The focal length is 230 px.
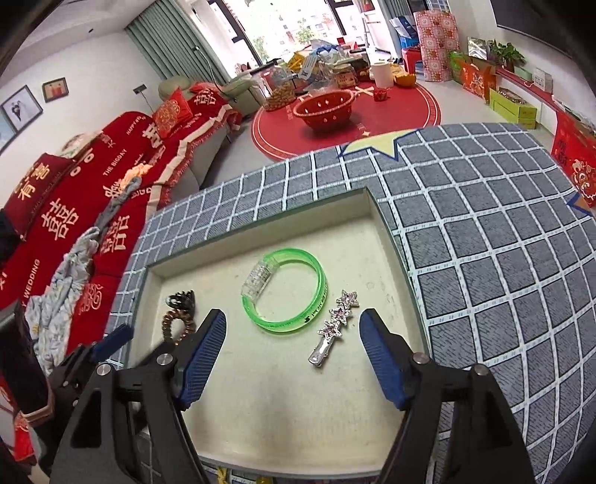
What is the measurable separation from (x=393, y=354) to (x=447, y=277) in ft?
0.37

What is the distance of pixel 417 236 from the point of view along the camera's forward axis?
0.587ft

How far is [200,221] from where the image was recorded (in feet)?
1.09

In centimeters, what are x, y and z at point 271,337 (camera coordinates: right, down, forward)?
(-1.6, 6.9, 18.0)

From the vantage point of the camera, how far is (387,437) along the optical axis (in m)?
0.10

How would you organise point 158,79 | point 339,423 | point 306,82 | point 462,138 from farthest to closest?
point 158,79
point 306,82
point 462,138
point 339,423

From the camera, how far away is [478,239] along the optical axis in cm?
15.0

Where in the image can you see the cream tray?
[260, 428]

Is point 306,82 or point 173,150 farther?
point 173,150

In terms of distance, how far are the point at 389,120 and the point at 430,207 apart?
1.486ft

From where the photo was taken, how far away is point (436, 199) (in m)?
0.19

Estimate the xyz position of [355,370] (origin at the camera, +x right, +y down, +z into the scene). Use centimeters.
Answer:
(4.4, 8.1, 14.2)

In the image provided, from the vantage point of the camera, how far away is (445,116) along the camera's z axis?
45.1 centimetres

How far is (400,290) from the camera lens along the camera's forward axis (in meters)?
0.15

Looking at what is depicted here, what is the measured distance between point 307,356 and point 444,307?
0.11 meters

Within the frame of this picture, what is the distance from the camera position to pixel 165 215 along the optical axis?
40.4 cm

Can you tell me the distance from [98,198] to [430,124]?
1.75 m

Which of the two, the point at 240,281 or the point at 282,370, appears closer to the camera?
the point at 282,370
